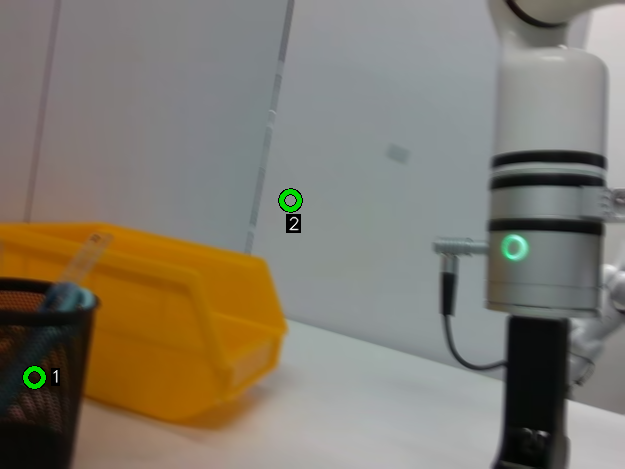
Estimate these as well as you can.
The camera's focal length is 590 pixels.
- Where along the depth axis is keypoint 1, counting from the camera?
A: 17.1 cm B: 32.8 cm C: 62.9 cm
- B
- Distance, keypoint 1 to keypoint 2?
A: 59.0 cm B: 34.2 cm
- A
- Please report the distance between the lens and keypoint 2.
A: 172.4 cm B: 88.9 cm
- B
